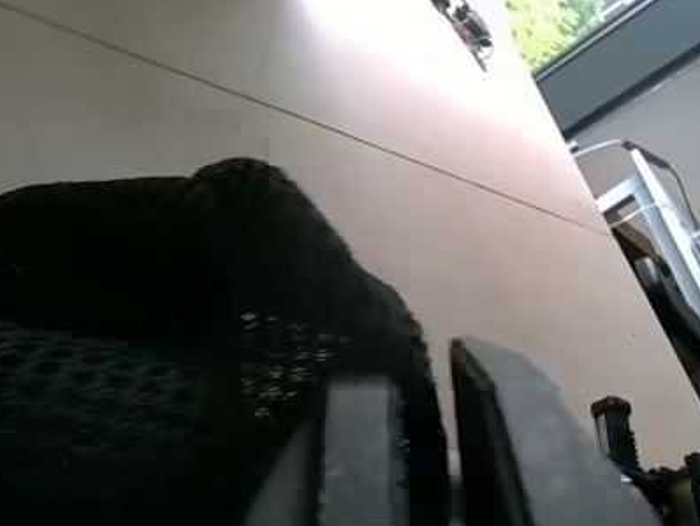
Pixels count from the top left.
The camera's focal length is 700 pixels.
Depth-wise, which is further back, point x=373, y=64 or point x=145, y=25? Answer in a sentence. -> It's point x=373, y=64.
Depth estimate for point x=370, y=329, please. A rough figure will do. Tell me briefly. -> Looks like 11 cm.
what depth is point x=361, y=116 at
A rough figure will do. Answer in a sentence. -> It's 36 cm away.
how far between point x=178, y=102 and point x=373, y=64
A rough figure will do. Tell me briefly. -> Approximately 19 cm.
